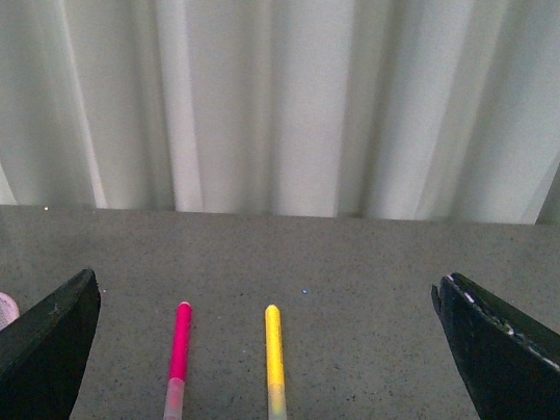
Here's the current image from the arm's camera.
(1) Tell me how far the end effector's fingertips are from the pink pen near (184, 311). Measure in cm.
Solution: 38.1 cm from the fingertips.
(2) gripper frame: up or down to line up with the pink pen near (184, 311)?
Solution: Go down.
